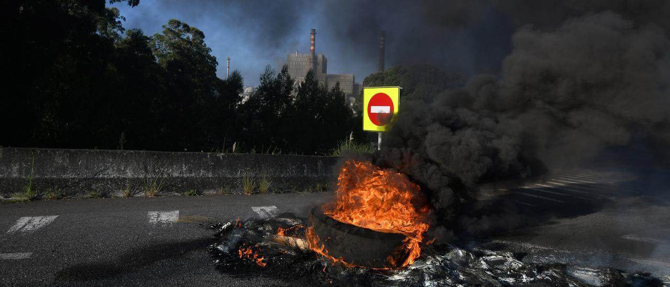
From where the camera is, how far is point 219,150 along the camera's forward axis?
1123 cm

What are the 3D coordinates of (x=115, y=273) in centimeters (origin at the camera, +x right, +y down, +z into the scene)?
(-193, 114, 385)

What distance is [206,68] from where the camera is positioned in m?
34.0

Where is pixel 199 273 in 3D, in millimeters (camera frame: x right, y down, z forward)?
(-1218, 1162, 3932)

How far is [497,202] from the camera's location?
6047mm

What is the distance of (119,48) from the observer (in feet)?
63.7

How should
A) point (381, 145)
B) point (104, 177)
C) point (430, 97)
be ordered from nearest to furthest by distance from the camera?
1. point (381, 145)
2. point (430, 97)
3. point (104, 177)

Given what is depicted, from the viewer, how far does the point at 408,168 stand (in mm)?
4547

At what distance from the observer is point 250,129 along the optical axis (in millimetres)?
11898

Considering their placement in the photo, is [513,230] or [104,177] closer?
[513,230]

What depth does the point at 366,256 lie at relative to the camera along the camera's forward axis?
402 cm

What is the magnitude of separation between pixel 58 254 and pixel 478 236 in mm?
4557

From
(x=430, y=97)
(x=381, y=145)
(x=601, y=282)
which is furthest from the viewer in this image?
(x=430, y=97)

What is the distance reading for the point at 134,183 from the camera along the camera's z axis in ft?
24.3

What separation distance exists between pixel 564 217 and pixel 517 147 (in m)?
3.22

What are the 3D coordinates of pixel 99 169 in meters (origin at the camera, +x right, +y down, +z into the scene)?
(-3.88, 0.43, 7.21)

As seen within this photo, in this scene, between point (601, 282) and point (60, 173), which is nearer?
point (601, 282)

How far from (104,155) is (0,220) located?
78.6 inches

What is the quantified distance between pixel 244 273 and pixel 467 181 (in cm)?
242

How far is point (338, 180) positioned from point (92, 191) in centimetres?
460

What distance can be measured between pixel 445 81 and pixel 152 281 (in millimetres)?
3539

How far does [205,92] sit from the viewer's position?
1620 cm
